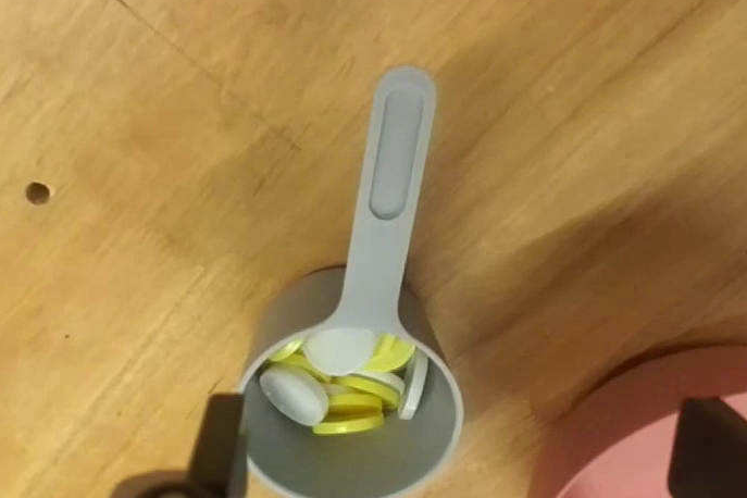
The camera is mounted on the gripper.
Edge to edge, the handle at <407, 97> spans 0.019 meters.
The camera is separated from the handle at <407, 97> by 0.237 meters.
